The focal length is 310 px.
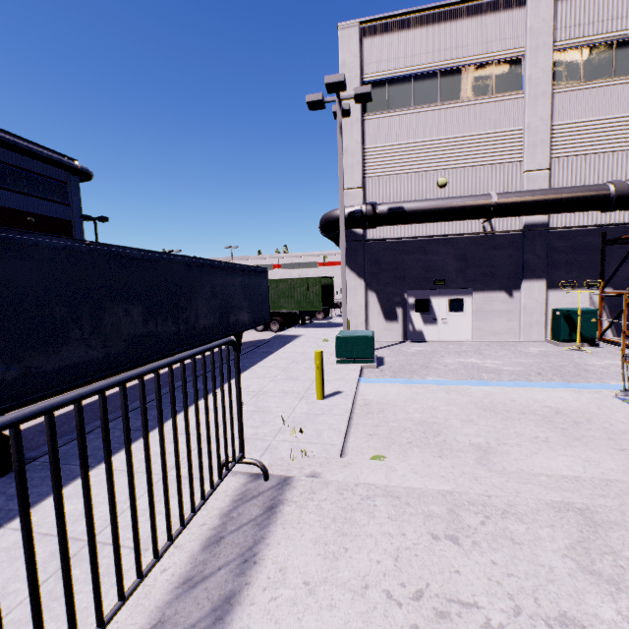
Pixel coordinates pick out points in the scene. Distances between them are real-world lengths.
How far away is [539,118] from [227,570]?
1841 cm

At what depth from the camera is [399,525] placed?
1719mm

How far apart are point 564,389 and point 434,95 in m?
13.7

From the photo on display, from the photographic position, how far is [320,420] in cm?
644

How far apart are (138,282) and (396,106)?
14251mm

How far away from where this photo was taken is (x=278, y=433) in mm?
5895

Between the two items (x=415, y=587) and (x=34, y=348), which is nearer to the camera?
(x=415, y=587)

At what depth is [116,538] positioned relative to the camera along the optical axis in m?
1.13

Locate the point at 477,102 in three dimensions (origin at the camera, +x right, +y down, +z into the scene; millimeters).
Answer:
(7301, -9507, 14117)

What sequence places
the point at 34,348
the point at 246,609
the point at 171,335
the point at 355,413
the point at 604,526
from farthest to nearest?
1. the point at 171,335
2. the point at 355,413
3. the point at 34,348
4. the point at 604,526
5. the point at 246,609

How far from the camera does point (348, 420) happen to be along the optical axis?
6398 mm

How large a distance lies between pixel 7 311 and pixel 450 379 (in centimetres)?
1002

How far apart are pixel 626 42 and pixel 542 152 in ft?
17.0

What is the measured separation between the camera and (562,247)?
45.8 ft

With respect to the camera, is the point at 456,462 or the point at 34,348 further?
the point at 34,348

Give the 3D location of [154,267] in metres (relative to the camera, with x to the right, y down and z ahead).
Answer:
(-4.13, -1.21, 8.12)

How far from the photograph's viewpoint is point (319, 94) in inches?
460

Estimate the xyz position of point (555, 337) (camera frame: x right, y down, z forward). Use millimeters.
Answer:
(10447, 1000, 13617)

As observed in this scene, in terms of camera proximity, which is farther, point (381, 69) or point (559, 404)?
point (381, 69)

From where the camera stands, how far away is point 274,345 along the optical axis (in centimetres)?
1509

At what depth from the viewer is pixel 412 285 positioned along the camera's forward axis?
606 inches

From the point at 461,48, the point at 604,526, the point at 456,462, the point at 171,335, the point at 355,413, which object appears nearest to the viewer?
the point at 604,526

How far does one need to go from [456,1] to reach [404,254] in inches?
432
